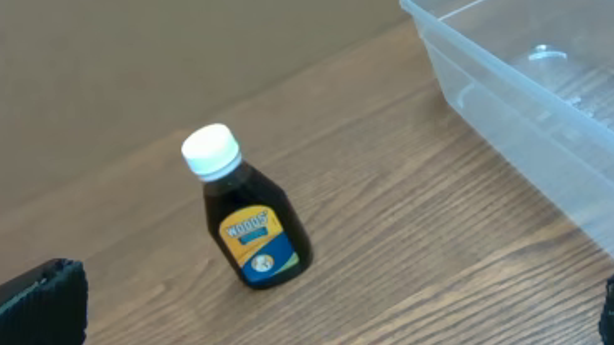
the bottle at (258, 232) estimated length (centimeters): 11
